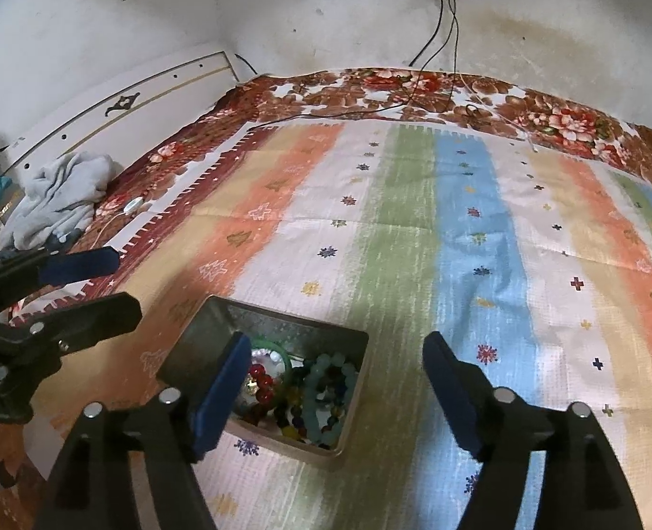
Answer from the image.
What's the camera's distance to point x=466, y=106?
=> approximately 0.716 meters
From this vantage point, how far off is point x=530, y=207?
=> approximately 0.377 meters
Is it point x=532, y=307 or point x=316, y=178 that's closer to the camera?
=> point x=532, y=307
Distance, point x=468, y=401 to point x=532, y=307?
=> approximately 0.259 meters
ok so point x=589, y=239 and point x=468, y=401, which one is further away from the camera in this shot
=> point x=589, y=239
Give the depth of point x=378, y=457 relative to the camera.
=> approximately 0.186 meters
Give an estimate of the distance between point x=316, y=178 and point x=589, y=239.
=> approximately 0.471 meters
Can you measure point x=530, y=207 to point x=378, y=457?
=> approximately 0.419 meters
